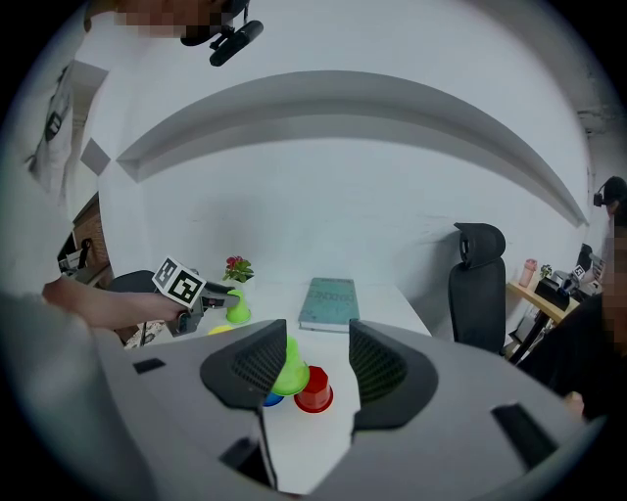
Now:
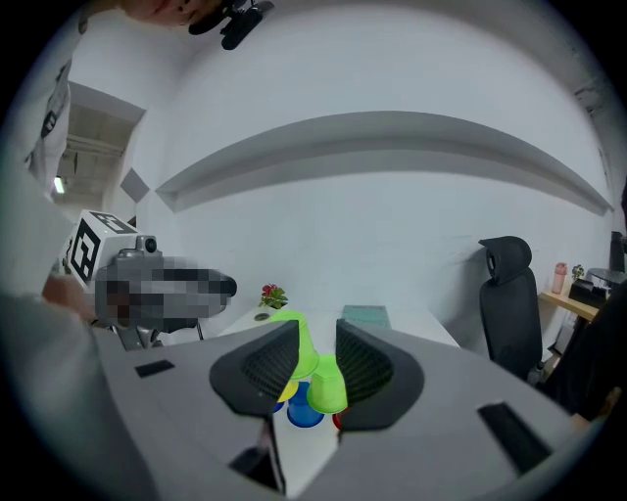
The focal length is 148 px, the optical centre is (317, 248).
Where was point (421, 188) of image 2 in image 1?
[401, 162]
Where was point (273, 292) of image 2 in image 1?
[238, 264]
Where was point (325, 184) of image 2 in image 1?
[297, 148]
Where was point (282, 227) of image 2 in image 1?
[248, 194]
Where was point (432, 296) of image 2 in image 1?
[400, 273]
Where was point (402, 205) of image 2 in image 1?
[378, 178]
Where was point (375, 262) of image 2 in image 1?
[345, 235]
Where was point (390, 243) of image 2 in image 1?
[362, 216]
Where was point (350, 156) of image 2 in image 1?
[327, 119]
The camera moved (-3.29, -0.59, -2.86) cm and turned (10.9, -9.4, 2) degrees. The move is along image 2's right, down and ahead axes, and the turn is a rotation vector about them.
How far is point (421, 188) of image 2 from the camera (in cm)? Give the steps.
Match in image 1: (401, 162)
Lens distortion: too large to triangulate
Depth: about 48.6 cm
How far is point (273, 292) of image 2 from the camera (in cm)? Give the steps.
Match in image 1: (238, 264)
Lens distortion: small
Without the rotation = (238, 264) rotated by (-10.9, 9.4, -2) degrees = (266, 294)
Parallax in x = 266 - 273 = -7 px, too small to triangulate
Depth: about 54.4 cm
